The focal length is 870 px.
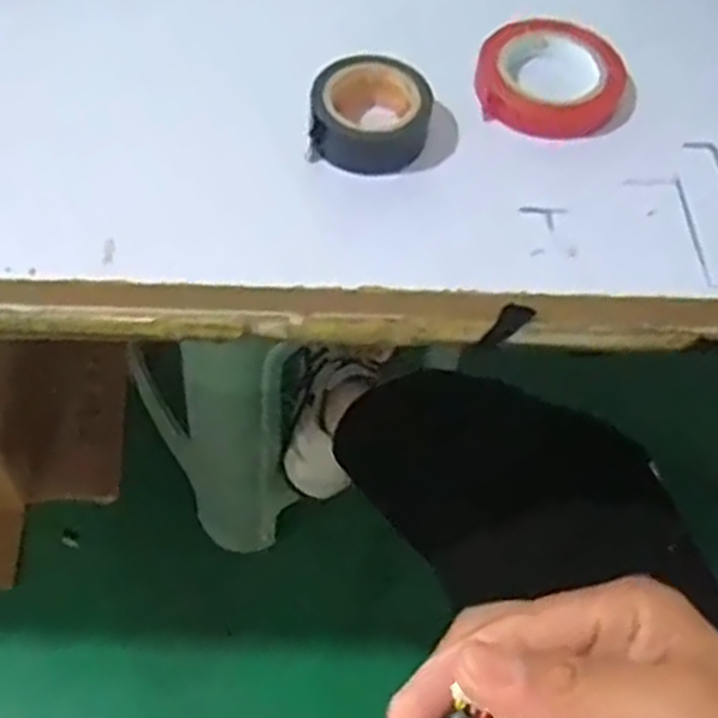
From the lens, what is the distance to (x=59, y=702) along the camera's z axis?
94.9cm

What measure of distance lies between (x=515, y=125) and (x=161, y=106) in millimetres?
218

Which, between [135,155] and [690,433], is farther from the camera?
[690,433]

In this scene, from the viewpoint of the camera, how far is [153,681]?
0.97 meters

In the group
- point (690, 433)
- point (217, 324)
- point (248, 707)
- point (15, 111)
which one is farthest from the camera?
point (690, 433)

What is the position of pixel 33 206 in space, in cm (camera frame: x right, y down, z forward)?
(-18.0, -8.4, 47.7)

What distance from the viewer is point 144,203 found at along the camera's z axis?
491 mm

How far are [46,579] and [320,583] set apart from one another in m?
0.33

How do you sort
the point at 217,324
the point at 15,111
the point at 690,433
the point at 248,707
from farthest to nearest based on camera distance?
the point at 690,433
the point at 248,707
the point at 15,111
the point at 217,324

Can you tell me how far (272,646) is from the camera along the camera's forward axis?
989 millimetres

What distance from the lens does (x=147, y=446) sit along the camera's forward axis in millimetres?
1058

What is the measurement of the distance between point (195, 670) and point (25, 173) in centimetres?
68.4

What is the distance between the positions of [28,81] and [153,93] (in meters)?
0.07

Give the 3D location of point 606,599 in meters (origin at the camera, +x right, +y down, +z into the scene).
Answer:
(0.072, 0.070, 0.254)

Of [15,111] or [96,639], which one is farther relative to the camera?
[96,639]

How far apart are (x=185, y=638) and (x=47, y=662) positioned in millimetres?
160

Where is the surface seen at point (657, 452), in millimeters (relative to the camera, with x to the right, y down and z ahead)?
(368, 117, 1097)

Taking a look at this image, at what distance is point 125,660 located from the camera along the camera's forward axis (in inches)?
38.59

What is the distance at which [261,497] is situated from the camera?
1010 mm

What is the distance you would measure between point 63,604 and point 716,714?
0.93m

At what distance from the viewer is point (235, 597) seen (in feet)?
3.31

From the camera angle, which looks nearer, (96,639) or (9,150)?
(9,150)

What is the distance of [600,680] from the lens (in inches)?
8.98
